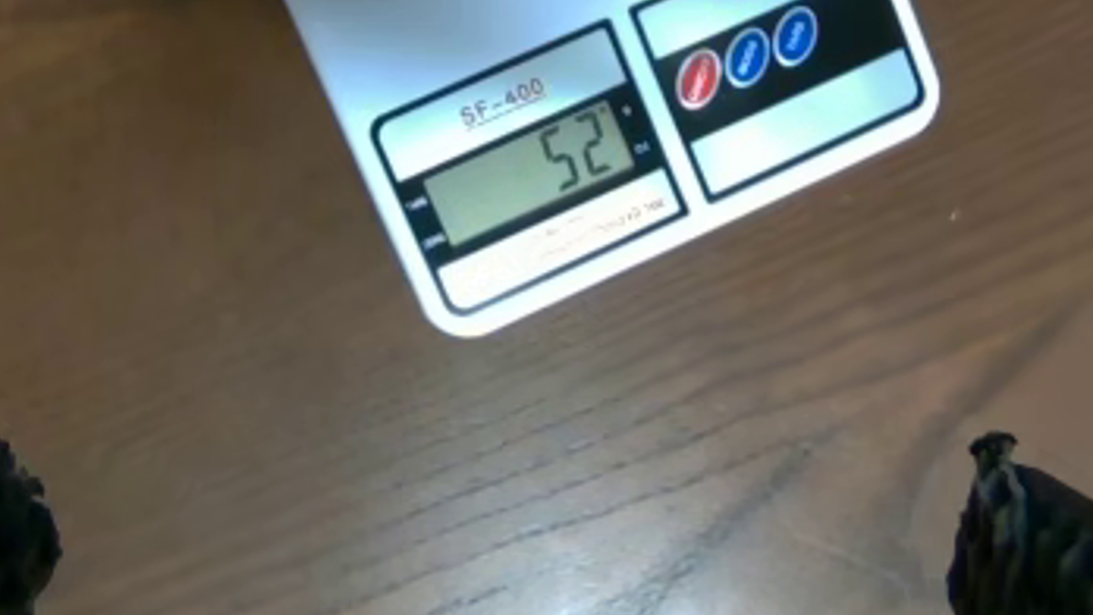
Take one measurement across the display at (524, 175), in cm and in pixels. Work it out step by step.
Real size ≈ 5.2 cm
Edge pixels: (436, 214), (620, 133)
Size in the image = √((620 - 436)² + (214 - 133)²) = 201 px
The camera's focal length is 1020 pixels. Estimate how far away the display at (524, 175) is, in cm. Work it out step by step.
Depth = focal length × real size / size in the image = 1020 × 5.2 / 201 = 26.4 cm
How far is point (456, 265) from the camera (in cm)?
26.0
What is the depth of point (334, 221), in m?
0.275
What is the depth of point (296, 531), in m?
0.269
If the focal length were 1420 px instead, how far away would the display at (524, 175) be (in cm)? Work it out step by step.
Depth = focal length × real size / size in the image = 1420 × 5.2 / 201 = 36.7 cm
